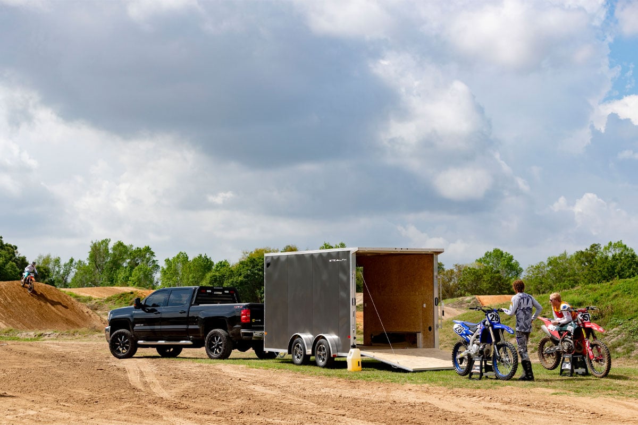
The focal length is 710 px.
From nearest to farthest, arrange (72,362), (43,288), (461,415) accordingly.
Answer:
(461,415), (72,362), (43,288)

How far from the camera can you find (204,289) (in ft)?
68.1

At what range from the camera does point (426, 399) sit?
11352 mm

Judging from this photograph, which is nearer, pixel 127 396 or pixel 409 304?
pixel 127 396

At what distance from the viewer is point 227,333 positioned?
19.7 meters

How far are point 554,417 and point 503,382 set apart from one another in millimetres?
3597

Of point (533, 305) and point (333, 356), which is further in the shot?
point (333, 356)

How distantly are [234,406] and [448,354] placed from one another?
7064mm

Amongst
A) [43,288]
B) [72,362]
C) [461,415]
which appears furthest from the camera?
[43,288]

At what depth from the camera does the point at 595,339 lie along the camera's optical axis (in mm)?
13922

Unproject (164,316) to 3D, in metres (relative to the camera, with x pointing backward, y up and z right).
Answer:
(-20.61, -3.03, -4.50)

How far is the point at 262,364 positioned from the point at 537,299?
1491 centimetres

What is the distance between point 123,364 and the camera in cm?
1872

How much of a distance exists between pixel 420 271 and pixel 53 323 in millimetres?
28715

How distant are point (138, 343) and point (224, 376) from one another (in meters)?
6.69

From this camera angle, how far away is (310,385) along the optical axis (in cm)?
1340

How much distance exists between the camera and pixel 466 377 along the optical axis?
1399 cm

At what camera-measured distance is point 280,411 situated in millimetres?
10367

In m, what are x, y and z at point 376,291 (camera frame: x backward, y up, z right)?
(-19.28, -2.14, 1.57)

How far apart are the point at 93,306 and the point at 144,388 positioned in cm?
4826

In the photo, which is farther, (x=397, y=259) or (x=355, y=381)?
(x=397, y=259)

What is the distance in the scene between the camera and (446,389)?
12.4 m

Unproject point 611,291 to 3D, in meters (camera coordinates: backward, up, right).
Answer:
(-26.06, -2.92, 10.72)
